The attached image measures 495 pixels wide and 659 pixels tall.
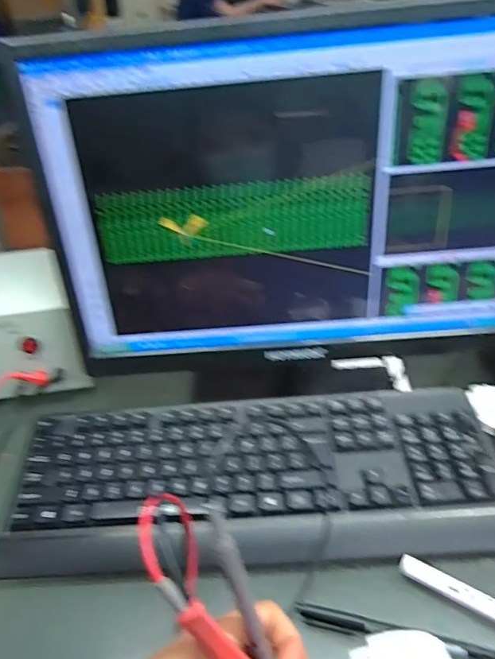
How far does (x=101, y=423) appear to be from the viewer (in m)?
0.47

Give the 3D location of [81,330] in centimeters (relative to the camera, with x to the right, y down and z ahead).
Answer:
(-16.5, 0.2, 48.2)

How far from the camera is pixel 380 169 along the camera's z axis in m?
0.42

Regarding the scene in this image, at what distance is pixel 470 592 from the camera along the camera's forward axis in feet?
1.15

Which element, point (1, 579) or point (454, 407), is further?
point (454, 407)

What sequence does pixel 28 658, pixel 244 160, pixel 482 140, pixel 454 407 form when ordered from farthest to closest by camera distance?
pixel 244 160 > pixel 454 407 > pixel 482 140 > pixel 28 658

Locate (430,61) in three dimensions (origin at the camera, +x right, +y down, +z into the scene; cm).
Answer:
(13.7, -20.1, 38.7)

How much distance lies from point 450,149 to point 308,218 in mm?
126

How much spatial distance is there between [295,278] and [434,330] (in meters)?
0.29

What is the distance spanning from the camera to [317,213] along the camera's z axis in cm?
43.9

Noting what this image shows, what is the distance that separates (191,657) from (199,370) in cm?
34.8

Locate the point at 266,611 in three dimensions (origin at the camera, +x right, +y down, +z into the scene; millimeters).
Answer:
(11, 163, 272)

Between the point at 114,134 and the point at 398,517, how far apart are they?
76.0 centimetres

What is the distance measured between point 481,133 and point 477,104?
2.2 cm

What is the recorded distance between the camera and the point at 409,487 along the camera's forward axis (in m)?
0.41

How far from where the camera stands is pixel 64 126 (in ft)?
1.33

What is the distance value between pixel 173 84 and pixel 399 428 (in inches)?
13.88

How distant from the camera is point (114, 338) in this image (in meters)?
0.48

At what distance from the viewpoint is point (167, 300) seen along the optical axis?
0.73 m

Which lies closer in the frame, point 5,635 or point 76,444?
point 5,635

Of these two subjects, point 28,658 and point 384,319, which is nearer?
point 28,658

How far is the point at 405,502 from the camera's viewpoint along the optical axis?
405 mm

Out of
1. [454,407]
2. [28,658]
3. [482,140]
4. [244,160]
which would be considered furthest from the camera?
[244,160]
